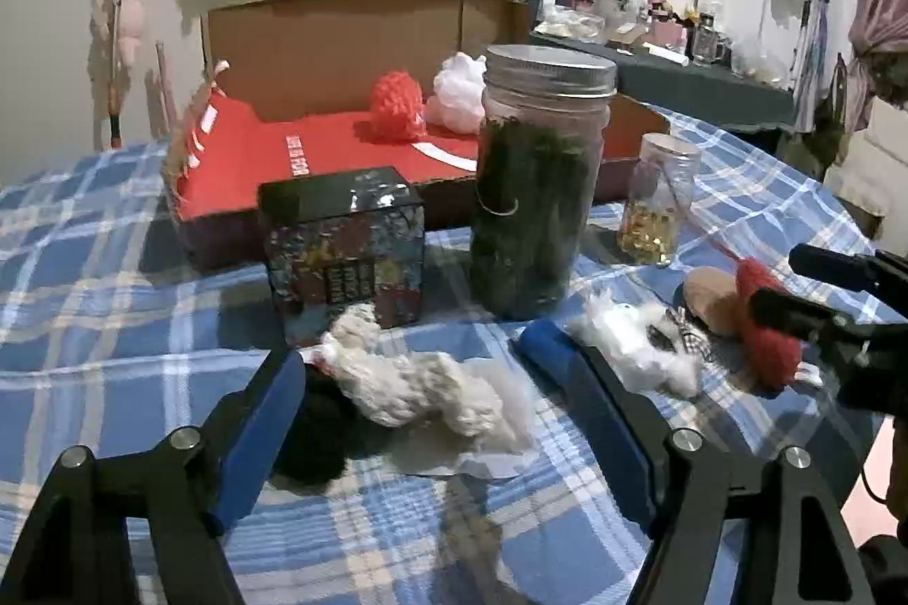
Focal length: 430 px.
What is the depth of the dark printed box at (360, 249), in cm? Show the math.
Actual size ≈ 6.7 cm
Edge pixels: (266, 267), (425, 237)
Apparent size = √((425 - 266)² + (267 - 237)²) = 162 px
Distance from the camera = focal length · actual size / apparent size = 430 · 6.7 / 162 = 17.8 cm
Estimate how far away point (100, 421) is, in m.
0.132
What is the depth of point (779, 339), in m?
0.156
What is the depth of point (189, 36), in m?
1.004
